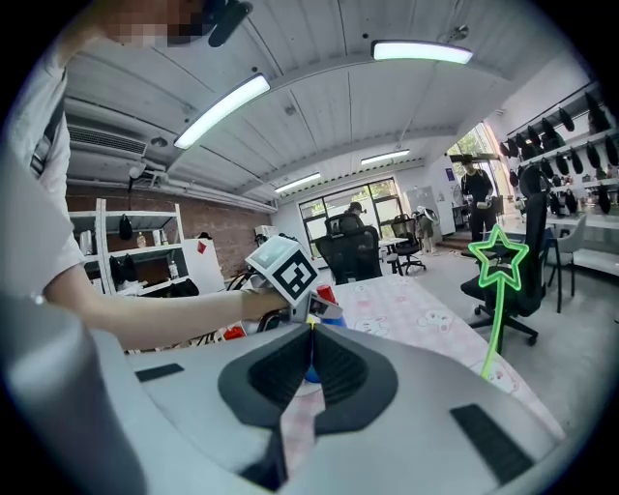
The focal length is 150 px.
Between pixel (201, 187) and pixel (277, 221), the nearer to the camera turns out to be pixel (201, 187).
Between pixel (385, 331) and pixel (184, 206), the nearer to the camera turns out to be pixel (385, 331).
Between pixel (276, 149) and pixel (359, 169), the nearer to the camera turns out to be pixel (276, 149).
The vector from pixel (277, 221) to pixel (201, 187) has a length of 2.79 metres.
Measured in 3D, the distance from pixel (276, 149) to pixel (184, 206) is 2.05 metres.
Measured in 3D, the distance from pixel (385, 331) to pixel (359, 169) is 4.89 metres.
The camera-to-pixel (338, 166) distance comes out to 3.70 metres.
